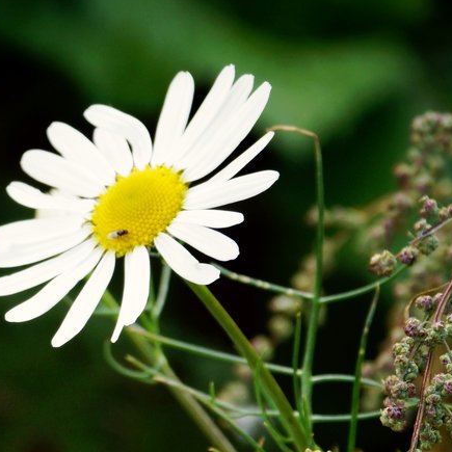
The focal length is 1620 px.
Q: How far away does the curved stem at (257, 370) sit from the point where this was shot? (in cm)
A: ~18.1 cm
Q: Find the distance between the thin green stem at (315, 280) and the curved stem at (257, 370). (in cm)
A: ~1.3 cm
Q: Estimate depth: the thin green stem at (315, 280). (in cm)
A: ~18.4 cm
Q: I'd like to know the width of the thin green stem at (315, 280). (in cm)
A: ~0.1 cm
